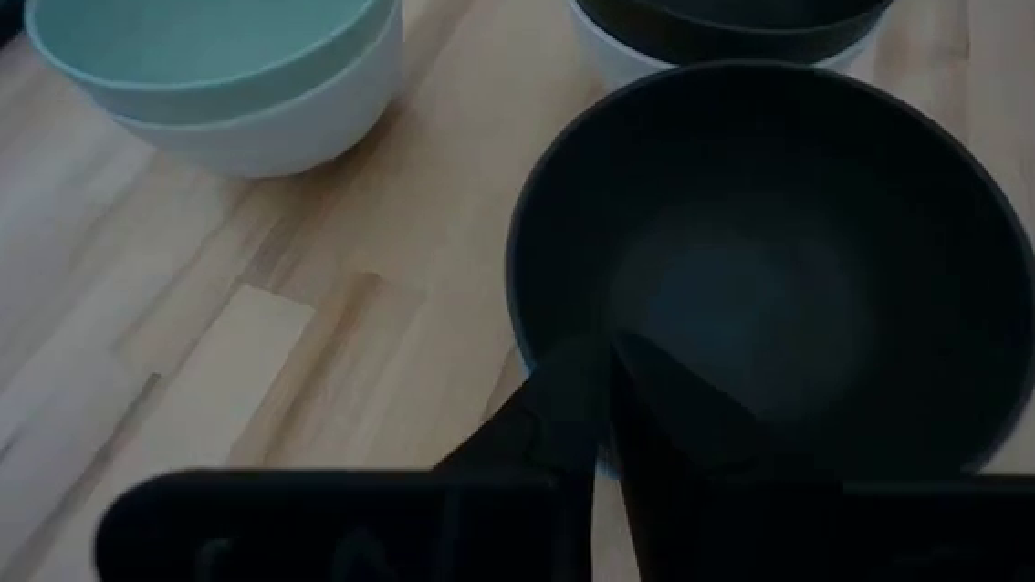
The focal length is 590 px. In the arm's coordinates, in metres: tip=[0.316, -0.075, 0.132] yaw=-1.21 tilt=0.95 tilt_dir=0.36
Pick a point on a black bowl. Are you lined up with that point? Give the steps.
Black bowl: at (760, 223)
Going straight down, the gripper lands at: (583, 518)
Offset right in the image ≈ 0.071 m
Offset up in the image ≈ 0.098 m
Image right, in the arm's axes = (cos(yaw), sin(yaw)) = (cos(-1.21), sin(-1.21)) = (0.353, -0.936)
Image up, in the arm's axes = (-sin(yaw), cos(yaw)) = (0.936, 0.353)
Move = offset right × image right + offset up × image up = 0.071 × (0.353, -0.936) + 0.098 × (0.936, 0.353) = (0.117, -0.032) m
Goal = tip + move = (0.316, -0.075) + (0.117, -0.032) = (0.433, -0.107) m
Distance to move = √(0.117² + (-0.032)²) = 0.121 m
Lined up (within 0.02 m)? 0.121 ≥ 0.02, so no
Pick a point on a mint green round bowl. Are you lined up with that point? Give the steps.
Mint green round bowl: at (196, 19)
Going straight down, the gripper lands at: (583, 518)
Offset right in the image ≈ -0.197 m
Offset up in the image ≈ 0.231 m
Image right, in the arm's axes = (cos(yaw), sin(yaw)) = (cos(-1.21), sin(-1.21)) = (0.353, -0.936)
Image up, in the arm's axes = (-sin(yaw), cos(yaw)) = (0.936, 0.353)
Move = offset right × image right + offset up × image up = -0.197 × (0.353, -0.936) + 0.231 × (0.936, 0.353) = (0.147, 0.266) m
Goal = tip + move = (0.316, -0.075) + (0.147, 0.266) = (0.463, 0.191) m
Distance to move = √(0.147² + 0.266²) = 0.304 m
Lined up (within 0.02 m)? 0.304 ≥ 0.02, so no
